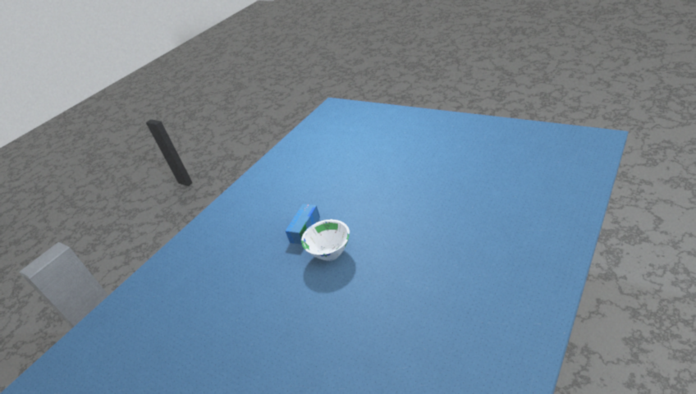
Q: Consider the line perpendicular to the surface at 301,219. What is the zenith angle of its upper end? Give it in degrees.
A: approximately 1 degree
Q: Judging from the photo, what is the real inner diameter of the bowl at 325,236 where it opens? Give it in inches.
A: approximately 4 inches
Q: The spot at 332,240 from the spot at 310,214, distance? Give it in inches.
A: approximately 4 inches
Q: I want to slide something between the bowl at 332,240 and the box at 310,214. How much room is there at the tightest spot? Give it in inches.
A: approximately 1 inch
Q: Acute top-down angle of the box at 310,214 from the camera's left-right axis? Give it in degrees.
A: approximately 69 degrees
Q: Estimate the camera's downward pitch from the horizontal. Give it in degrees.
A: approximately 38 degrees
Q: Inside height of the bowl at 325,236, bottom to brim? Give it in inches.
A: approximately 2 inches
